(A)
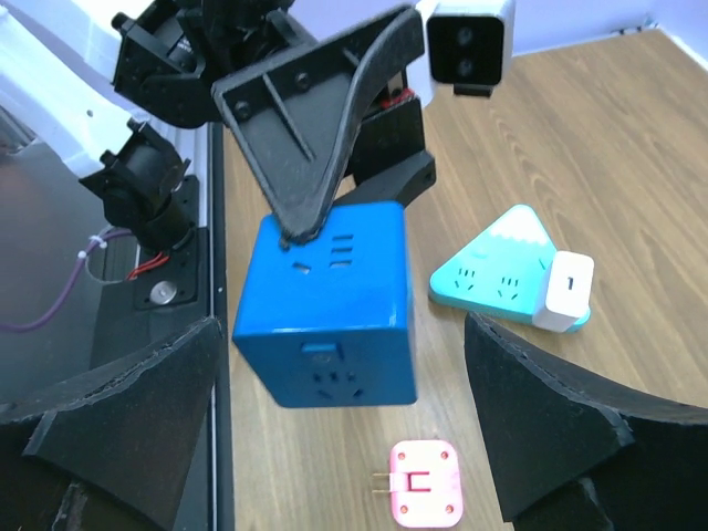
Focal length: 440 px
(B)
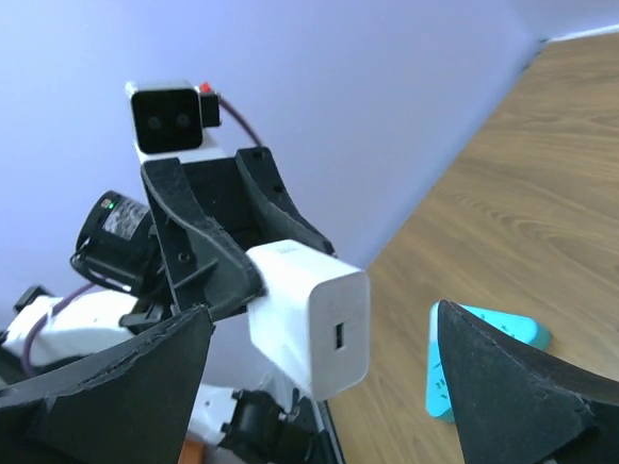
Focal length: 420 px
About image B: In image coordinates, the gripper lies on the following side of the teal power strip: left.
